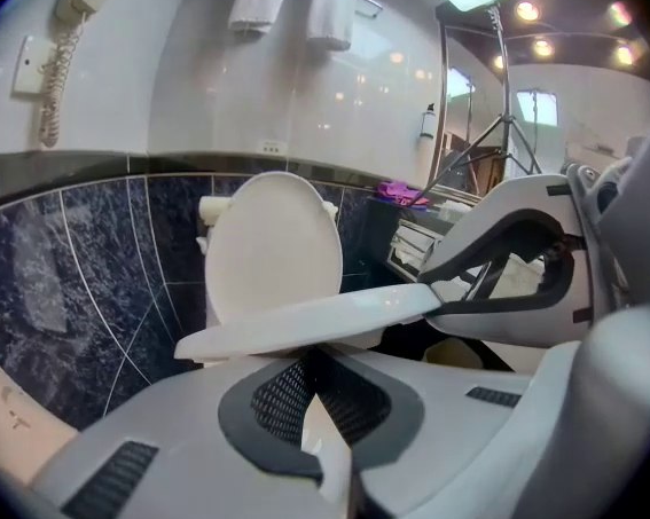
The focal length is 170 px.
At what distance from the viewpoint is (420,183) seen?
0.761m

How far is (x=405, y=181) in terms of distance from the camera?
724 millimetres

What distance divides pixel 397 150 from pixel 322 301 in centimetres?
80.6

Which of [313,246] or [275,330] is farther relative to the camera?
[313,246]

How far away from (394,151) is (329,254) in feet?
1.812

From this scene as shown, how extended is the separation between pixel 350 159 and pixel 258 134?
33.5 cm

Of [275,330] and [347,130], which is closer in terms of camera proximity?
[275,330]

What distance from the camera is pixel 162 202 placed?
1.352 ft

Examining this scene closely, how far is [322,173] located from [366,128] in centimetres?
25.0

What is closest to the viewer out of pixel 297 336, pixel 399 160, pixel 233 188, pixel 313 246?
pixel 297 336

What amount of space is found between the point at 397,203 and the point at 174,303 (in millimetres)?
969

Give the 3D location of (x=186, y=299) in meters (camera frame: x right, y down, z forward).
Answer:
(-0.576, 0.173, 0.592)

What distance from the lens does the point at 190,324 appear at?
652 mm

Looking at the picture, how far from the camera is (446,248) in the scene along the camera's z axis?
0.312ft

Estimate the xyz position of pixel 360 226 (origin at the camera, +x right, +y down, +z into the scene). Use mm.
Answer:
(155, -145, 742)

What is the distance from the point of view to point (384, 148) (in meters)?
0.617

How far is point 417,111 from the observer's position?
1.913ft

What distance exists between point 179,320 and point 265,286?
582mm

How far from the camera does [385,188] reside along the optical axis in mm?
650

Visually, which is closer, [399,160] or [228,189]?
[228,189]

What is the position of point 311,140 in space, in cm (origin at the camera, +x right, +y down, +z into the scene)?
(-4.2, -40.1, 51.1)

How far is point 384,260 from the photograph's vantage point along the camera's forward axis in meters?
0.642

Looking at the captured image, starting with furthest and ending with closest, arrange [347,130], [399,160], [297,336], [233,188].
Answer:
[399,160] > [347,130] > [233,188] > [297,336]
